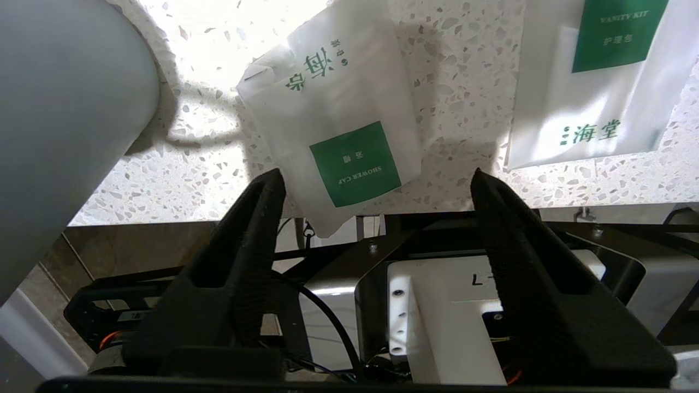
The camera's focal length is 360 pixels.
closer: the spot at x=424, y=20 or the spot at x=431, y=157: the spot at x=424, y=20
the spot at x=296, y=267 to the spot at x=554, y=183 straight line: 23.0 centimeters
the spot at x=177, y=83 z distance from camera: 14.4 centimeters
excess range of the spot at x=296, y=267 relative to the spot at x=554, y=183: 15.8 centimeters
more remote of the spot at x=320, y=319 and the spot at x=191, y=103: the spot at x=320, y=319
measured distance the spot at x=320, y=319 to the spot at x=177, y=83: 25.6 centimeters
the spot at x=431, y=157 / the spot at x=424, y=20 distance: 5.9 centimeters
